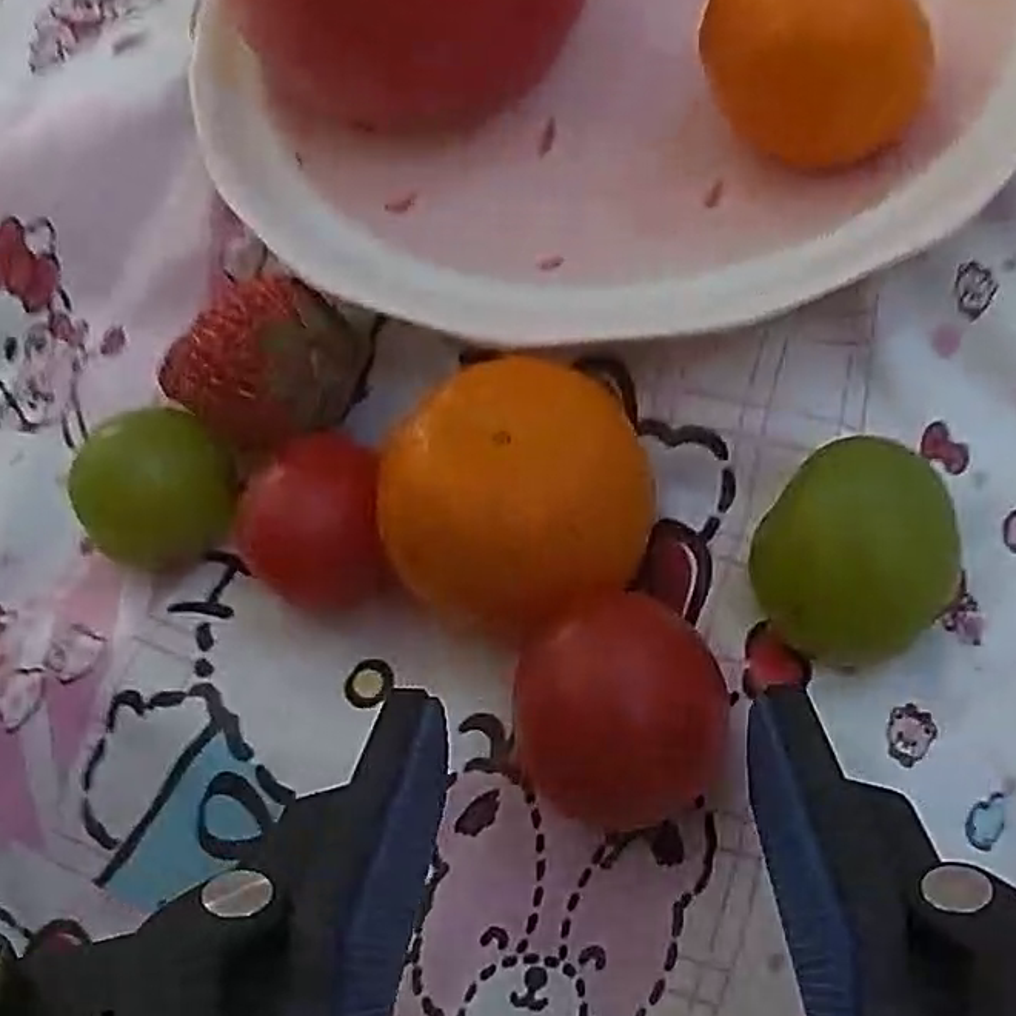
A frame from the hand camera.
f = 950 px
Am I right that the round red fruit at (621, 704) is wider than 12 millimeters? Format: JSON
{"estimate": true}

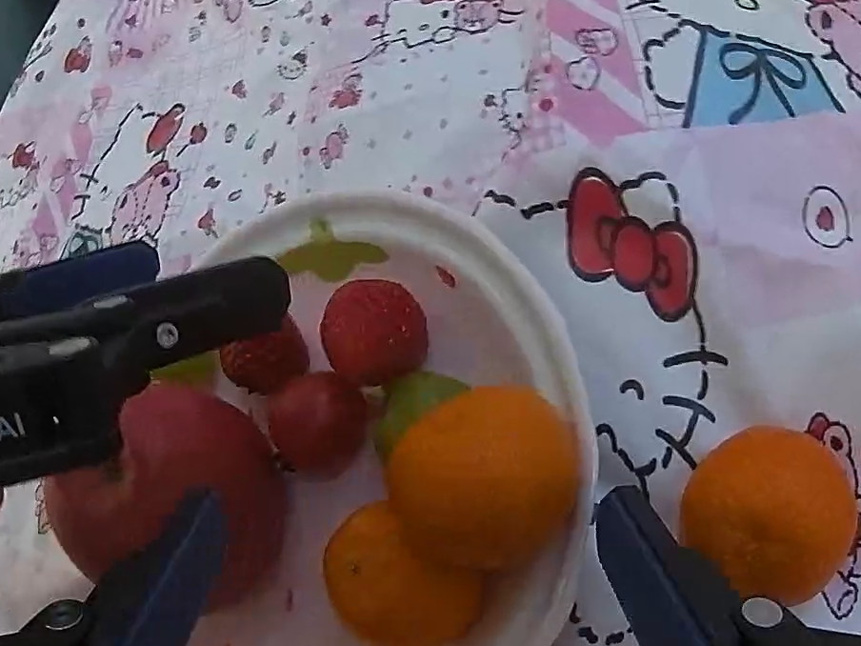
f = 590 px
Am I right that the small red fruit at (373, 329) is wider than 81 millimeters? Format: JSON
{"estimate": false}

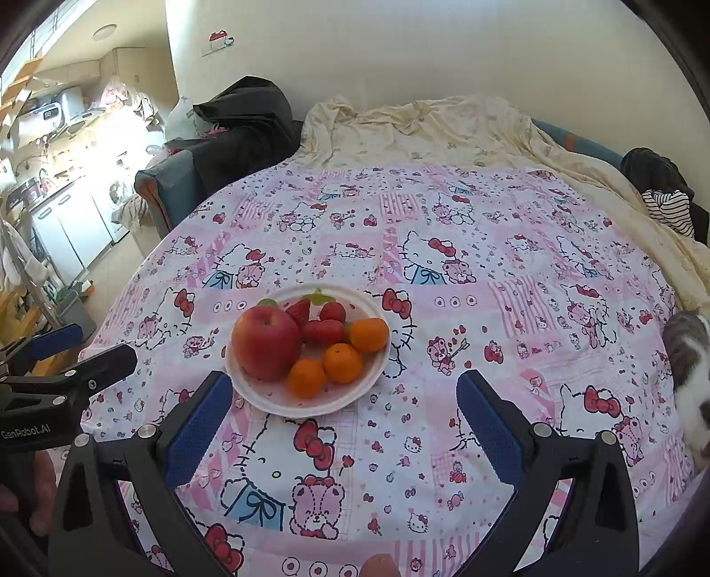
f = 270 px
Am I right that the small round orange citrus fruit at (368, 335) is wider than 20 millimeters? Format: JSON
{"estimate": true}

